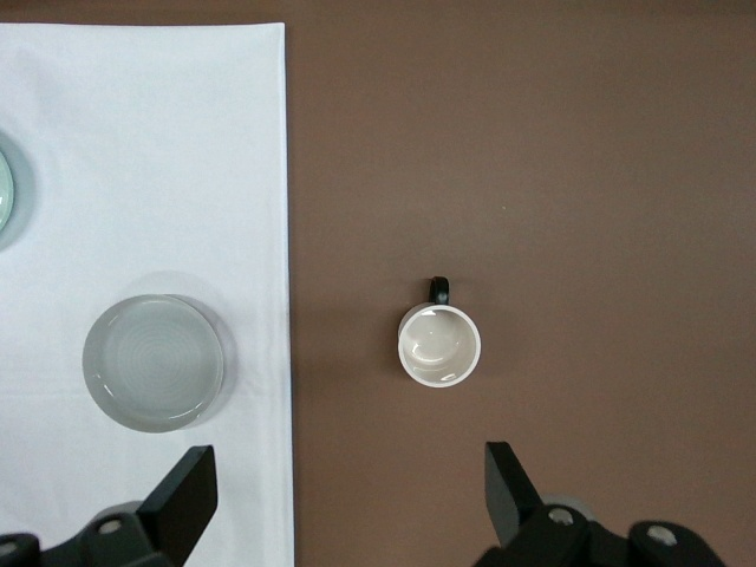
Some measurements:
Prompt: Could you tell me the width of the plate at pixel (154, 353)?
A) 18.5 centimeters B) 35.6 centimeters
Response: A

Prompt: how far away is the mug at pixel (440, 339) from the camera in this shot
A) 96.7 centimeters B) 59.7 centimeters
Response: B

